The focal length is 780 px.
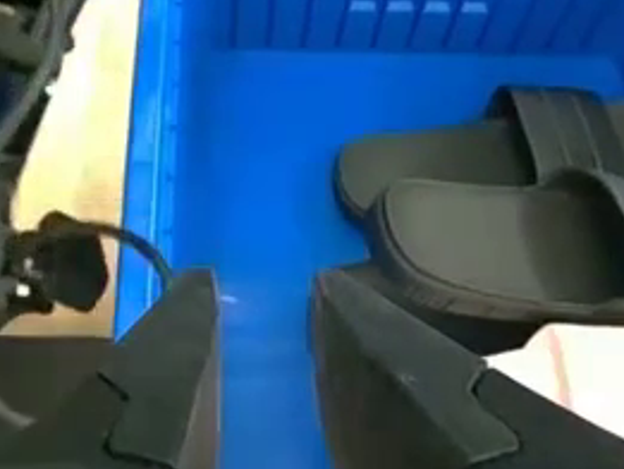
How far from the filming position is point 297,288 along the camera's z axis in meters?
0.600

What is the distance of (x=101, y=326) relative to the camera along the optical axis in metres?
0.564

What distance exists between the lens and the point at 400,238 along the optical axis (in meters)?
0.472

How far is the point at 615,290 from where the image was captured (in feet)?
1.624

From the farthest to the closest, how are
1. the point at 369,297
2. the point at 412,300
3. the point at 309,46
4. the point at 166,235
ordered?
the point at 309,46 → the point at 412,300 → the point at 166,235 → the point at 369,297

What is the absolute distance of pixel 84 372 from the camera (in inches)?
20.46

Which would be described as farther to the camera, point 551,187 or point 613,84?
point 613,84

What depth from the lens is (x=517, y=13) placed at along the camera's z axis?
69.6cm

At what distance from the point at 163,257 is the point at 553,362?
0.246m

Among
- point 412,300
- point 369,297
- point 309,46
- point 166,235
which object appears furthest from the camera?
point 309,46

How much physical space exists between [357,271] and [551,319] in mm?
131

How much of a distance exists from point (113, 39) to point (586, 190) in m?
0.428

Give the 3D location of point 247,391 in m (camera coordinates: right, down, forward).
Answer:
(-0.047, 0.109, 0.555)

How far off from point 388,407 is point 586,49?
72.5 cm

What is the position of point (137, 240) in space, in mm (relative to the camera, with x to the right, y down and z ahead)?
(-87, 3, 381)

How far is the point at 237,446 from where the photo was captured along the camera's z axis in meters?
0.536

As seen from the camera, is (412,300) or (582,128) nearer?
(412,300)

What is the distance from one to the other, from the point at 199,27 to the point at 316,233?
20.7 centimetres

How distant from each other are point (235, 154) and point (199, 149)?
31mm

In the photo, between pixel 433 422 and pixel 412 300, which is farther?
pixel 412 300

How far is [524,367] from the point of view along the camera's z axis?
49.7 centimetres

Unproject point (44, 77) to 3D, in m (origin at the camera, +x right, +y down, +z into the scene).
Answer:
(-0.126, -0.074, 0.350)

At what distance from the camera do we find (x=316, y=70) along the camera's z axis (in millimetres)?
708
